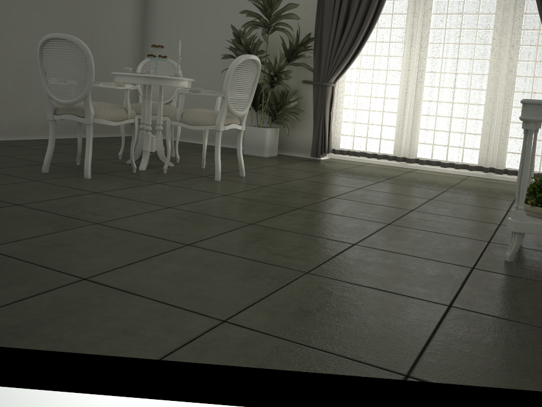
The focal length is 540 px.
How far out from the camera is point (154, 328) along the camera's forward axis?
1.67 metres

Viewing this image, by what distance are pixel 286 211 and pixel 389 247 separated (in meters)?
0.89

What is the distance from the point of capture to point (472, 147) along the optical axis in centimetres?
579

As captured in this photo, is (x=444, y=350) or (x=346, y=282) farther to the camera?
(x=346, y=282)

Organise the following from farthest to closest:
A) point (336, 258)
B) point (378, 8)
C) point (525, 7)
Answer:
point (378, 8), point (525, 7), point (336, 258)

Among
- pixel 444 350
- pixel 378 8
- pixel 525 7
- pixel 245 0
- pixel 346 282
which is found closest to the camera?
pixel 444 350

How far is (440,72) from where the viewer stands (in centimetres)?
591

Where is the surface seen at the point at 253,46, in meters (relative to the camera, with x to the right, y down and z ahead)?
(-0.20, -1.81, 6.14)

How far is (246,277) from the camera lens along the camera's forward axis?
7.16 ft

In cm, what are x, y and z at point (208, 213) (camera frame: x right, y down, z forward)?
(-37, 6, 328)

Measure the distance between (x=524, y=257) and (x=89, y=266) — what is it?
2.12m

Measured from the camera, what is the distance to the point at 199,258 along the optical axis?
2385 mm

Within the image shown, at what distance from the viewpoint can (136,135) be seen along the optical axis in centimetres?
451

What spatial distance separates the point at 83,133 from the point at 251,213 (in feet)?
15.3

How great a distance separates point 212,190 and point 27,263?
1.98 meters

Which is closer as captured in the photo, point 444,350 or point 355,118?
point 444,350

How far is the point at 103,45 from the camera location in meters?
7.25

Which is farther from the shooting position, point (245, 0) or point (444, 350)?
point (245, 0)

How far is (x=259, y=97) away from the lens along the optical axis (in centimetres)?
658

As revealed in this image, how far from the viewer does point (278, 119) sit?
6672 mm

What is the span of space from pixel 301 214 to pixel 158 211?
34.4 inches

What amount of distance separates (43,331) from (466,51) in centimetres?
540

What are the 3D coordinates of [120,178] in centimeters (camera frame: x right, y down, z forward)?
(-118, -20, 428)
